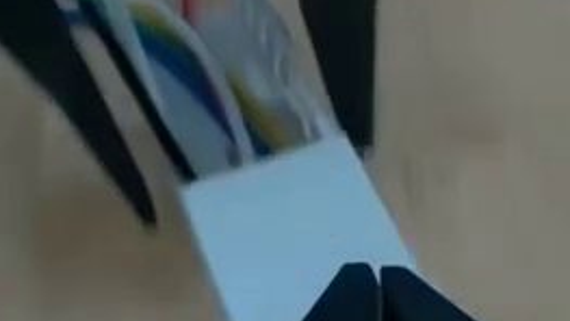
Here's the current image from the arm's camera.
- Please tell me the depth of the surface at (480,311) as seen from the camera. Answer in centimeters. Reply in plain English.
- It's roughly 23.3 cm from the lens.
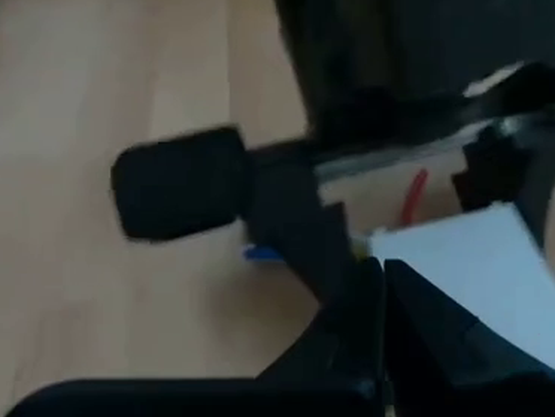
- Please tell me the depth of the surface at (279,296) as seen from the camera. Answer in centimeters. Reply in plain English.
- It's roughly 20.9 cm from the lens.
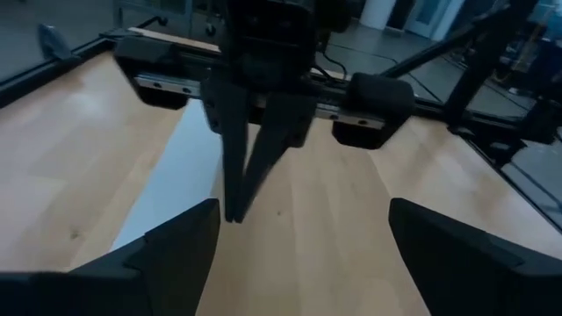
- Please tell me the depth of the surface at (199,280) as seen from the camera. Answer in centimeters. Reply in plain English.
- It's roughly 8.7 cm from the lens.
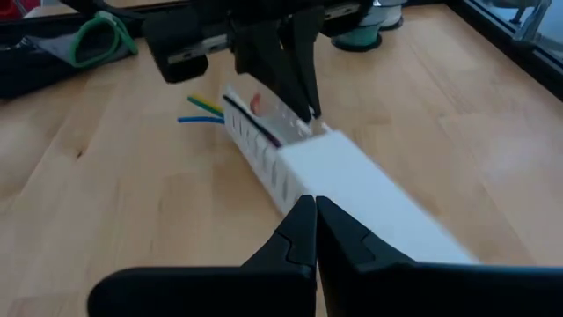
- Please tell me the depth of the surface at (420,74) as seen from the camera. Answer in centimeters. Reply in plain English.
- It's roughly 33.2 cm from the lens.
